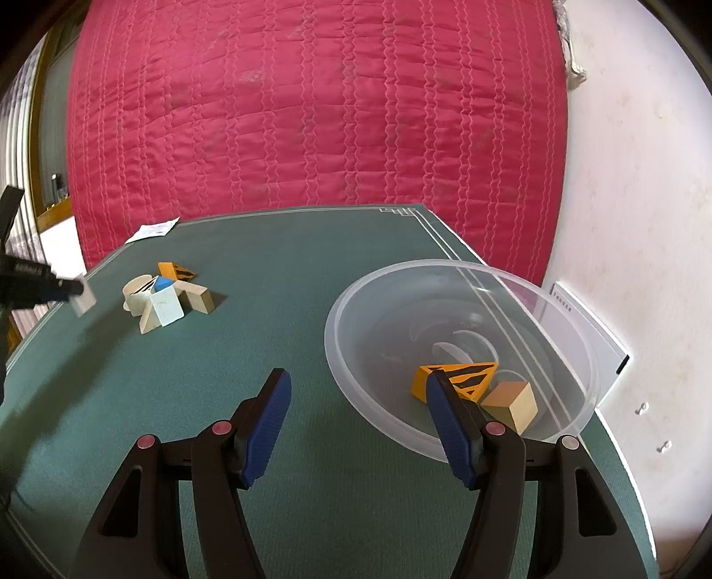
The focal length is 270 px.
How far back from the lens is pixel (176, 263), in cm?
~38.9 cm
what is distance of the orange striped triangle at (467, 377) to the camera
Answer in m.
~0.163 m
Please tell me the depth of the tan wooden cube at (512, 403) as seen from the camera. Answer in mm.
~152 mm
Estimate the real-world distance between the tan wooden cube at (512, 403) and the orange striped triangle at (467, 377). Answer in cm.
~3.8 cm
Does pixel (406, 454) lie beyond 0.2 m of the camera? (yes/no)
no
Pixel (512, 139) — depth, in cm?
~57.5 cm
